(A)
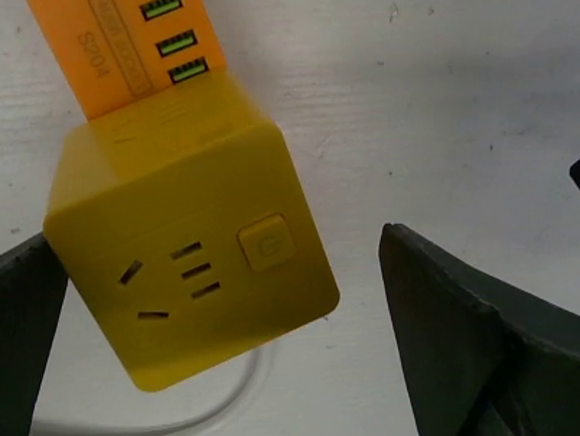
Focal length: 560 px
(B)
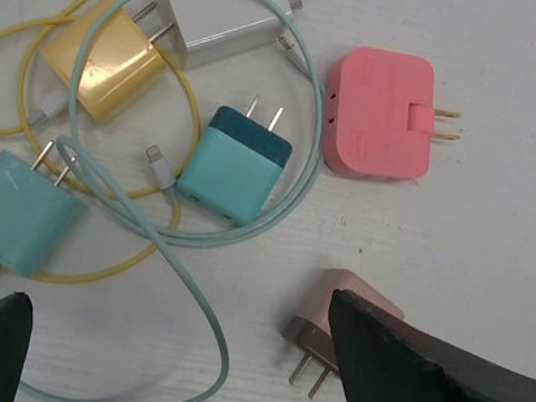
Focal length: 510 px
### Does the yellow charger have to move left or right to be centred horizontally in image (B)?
Right.

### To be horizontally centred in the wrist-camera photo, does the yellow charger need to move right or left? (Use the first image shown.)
Right.

